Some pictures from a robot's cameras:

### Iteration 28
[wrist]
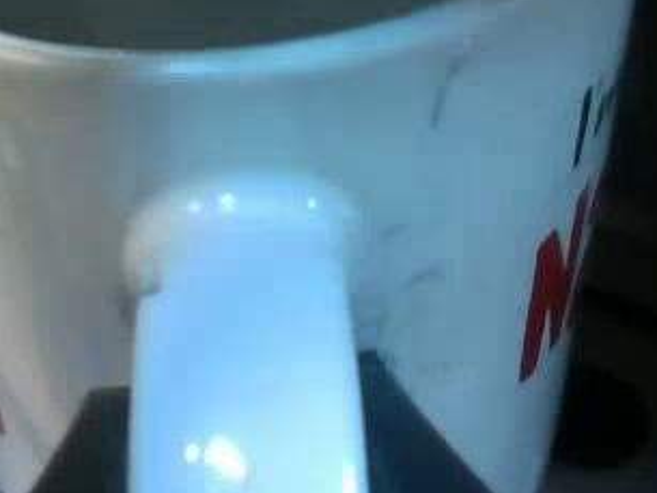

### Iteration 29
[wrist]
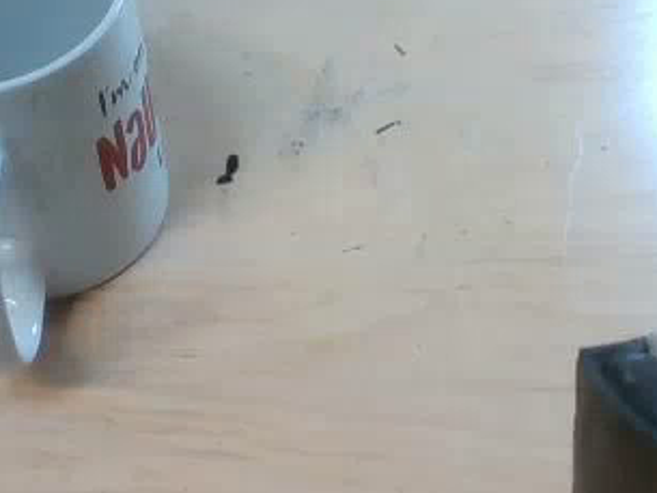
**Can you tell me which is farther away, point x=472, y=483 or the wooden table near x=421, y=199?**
the wooden table near x=421, y=199

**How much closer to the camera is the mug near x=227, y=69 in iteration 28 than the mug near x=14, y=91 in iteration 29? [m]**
0.232 meters

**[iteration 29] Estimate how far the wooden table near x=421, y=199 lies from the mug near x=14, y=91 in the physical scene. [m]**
0.147 meters

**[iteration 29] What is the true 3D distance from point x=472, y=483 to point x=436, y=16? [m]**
0.183 meters

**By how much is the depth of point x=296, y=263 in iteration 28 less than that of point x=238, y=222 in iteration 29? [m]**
0.318 meters

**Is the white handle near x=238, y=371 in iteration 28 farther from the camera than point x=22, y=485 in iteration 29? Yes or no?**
no

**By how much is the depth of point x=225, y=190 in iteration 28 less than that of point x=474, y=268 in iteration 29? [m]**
0.303 meters

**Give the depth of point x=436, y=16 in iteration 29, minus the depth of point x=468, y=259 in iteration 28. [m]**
0.348 meters

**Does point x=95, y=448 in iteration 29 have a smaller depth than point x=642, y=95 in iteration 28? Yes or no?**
no

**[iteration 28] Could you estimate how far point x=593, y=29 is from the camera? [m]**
0.121 meters

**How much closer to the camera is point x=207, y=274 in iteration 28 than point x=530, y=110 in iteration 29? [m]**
0.344 meters

